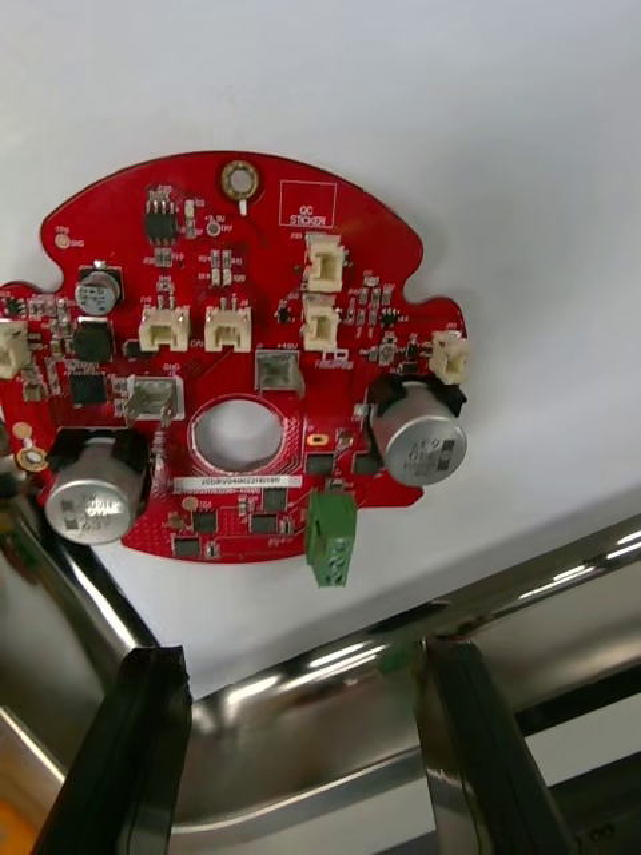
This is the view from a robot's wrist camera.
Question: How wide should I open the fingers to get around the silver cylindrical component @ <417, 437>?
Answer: Around 15 mm across.

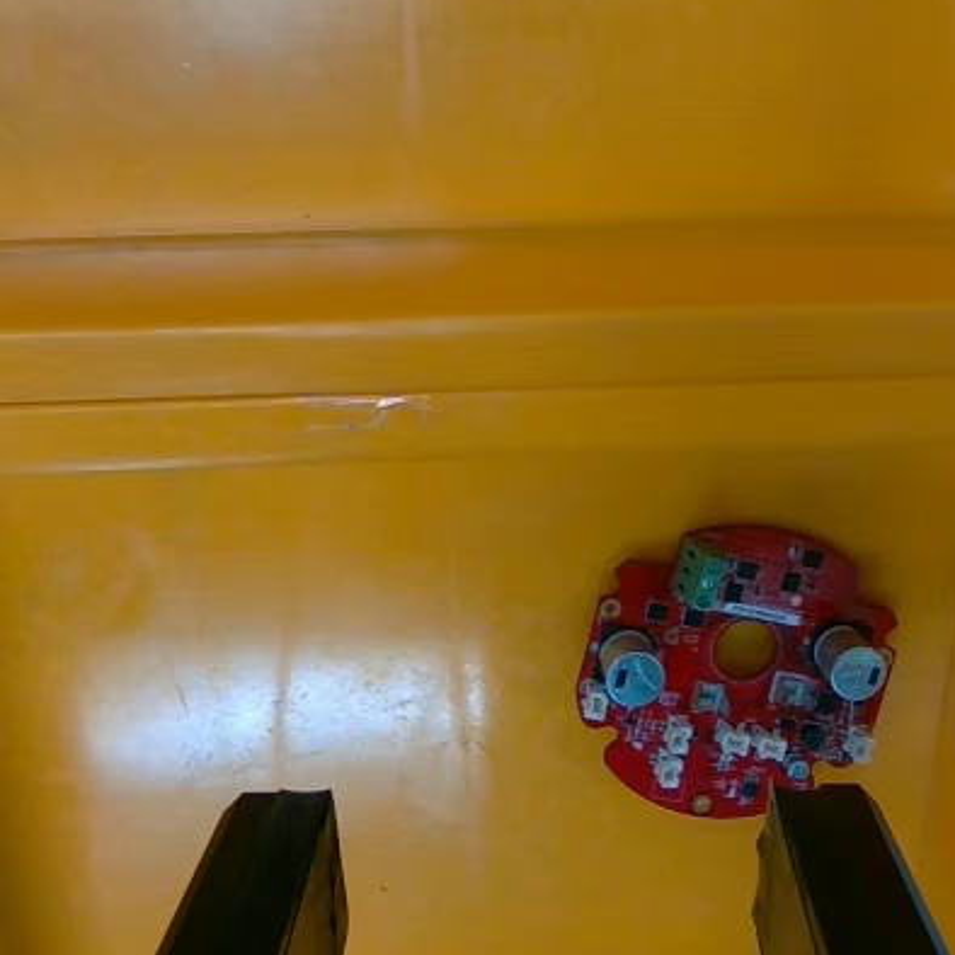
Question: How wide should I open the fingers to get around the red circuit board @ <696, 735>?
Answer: Around 89 mm across.

